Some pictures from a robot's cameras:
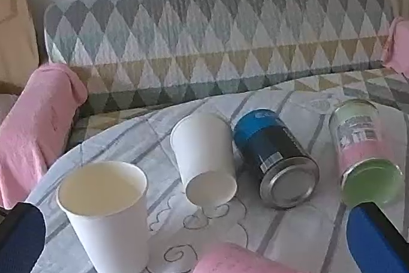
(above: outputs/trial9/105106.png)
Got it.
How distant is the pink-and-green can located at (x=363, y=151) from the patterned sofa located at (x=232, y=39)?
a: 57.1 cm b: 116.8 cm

b

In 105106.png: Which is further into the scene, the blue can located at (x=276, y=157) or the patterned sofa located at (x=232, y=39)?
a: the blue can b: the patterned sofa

b

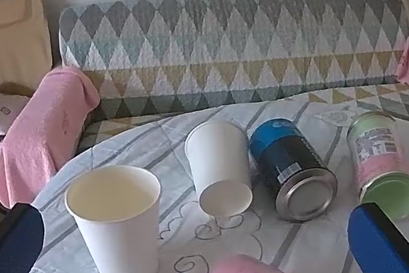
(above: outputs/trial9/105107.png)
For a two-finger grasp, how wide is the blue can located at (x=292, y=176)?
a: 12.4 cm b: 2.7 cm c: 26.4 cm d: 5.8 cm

d

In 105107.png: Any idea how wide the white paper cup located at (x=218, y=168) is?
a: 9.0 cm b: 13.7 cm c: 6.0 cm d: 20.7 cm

c

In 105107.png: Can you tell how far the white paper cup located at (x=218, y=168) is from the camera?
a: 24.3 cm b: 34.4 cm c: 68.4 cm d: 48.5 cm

b

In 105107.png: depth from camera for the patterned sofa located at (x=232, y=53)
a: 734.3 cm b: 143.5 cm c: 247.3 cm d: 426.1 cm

b

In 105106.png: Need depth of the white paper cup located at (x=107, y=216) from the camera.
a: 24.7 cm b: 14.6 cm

a

